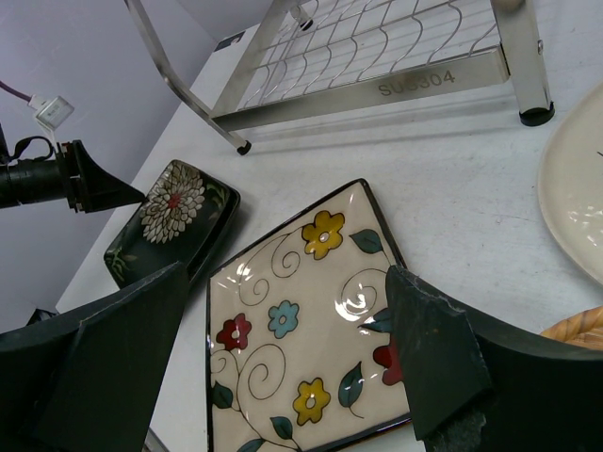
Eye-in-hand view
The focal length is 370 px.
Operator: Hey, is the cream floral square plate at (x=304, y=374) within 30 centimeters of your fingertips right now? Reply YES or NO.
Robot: YES
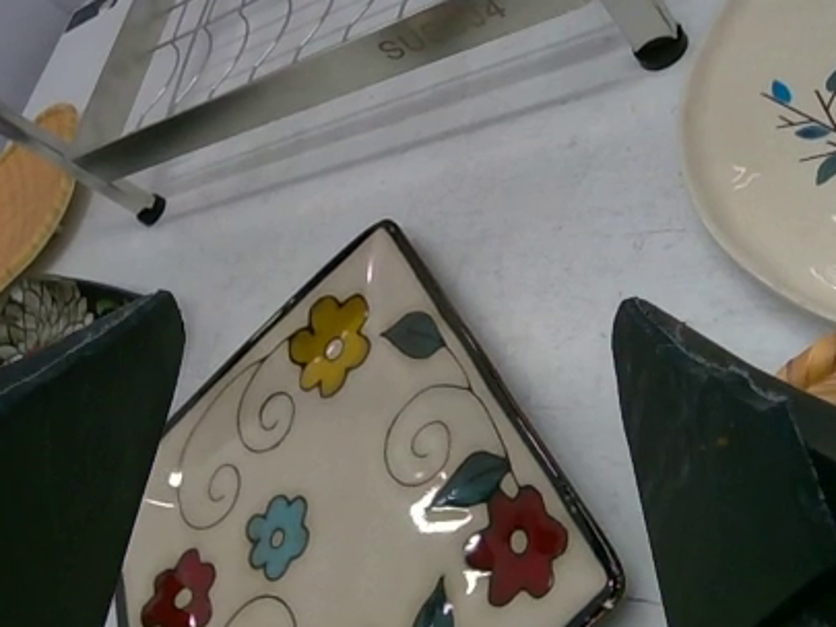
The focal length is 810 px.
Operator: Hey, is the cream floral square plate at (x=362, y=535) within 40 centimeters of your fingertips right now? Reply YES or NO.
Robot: YES
